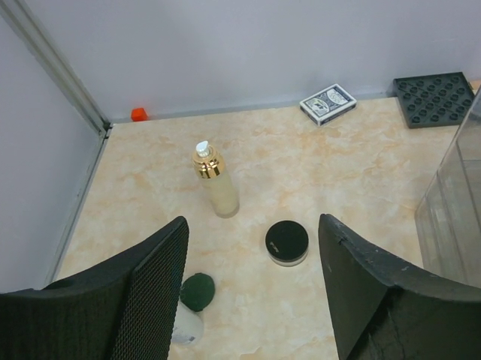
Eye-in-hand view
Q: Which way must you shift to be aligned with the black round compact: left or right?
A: right
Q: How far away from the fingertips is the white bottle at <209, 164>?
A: 29.0 centimetres
